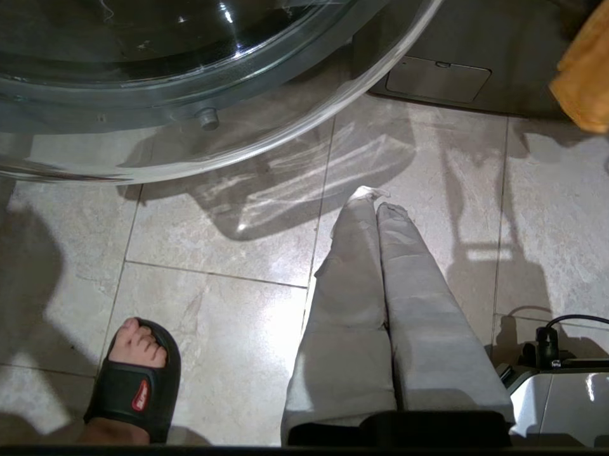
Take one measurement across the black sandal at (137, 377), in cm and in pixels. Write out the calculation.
Actual size ≈ 12.7 cm
Endpoints: (101, 366), (178, 390)
Size in pixels = sqrt((178 - 101)^2 + (390 - 366)^2) = 81 px
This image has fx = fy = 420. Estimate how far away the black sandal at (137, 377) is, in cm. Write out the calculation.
Depth = focal length * actual size / size in pixels = 420 * 12.7 / 81 = 65.9 cm
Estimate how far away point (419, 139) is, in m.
0.797
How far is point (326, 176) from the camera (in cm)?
78.1
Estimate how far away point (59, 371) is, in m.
0.716
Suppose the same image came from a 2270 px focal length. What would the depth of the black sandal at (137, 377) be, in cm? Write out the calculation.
Depth = focal length * actual size / size in pixels = 2270 * 12.7 / 81 = 355.9 cm
